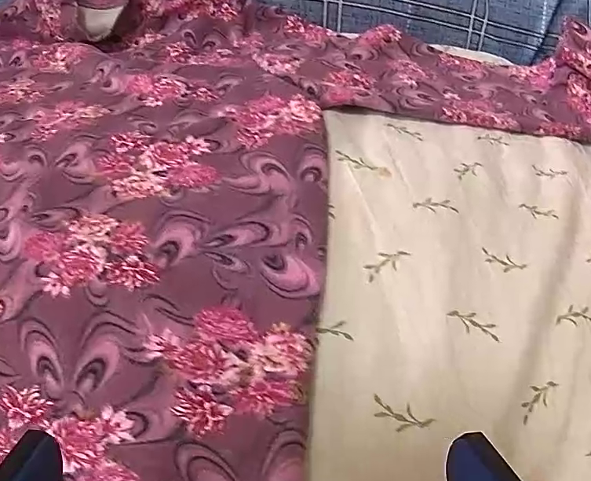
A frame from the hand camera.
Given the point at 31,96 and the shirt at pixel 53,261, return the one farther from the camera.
The point at 31,96 is the more distant one.
